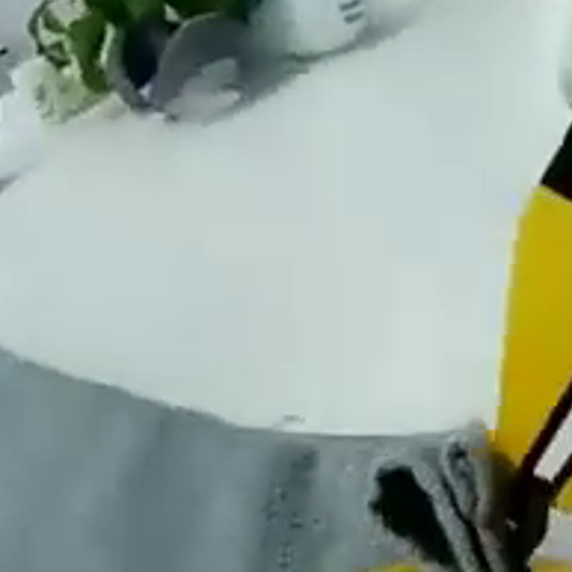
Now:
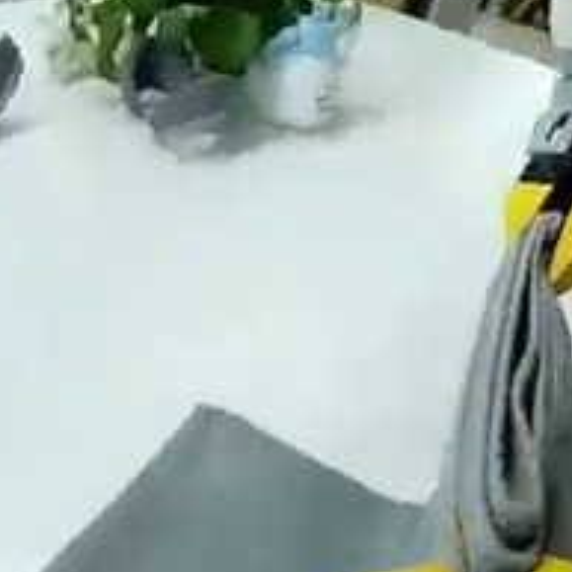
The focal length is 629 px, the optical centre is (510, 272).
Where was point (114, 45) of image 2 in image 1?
[96, 52]
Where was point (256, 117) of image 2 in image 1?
[276, 57]
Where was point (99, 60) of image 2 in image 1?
[85, 75]
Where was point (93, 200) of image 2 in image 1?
[93, 200]
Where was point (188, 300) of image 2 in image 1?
[208, 253]
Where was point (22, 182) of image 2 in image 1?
[15, 219]
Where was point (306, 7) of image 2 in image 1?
out of view
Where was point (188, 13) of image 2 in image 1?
out of view
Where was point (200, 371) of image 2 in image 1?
[225, 332]
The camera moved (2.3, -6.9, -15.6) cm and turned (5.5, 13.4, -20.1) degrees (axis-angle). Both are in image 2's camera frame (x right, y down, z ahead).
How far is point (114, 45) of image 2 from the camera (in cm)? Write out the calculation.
In image 1: (96, 52)
Lens distortion: too large to triangulate
Estimated depth ≈ 60.0 cm
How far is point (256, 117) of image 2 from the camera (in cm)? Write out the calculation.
In image 1: (276, 57)
Lens distortion: too large to triangulate
Estimated depth ≈ 72.7 cm
